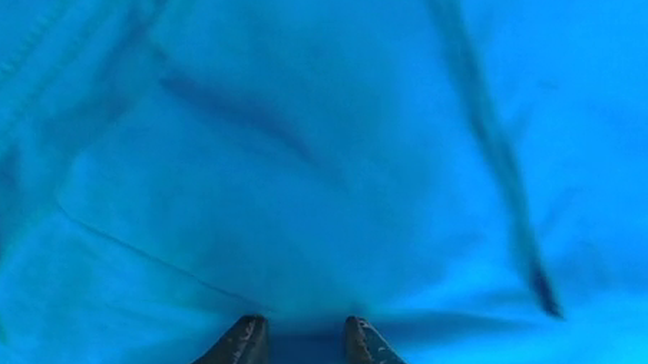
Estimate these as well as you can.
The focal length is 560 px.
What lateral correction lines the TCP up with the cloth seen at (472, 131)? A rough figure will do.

right 4 centimetres

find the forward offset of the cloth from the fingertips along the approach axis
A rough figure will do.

3 centimetres

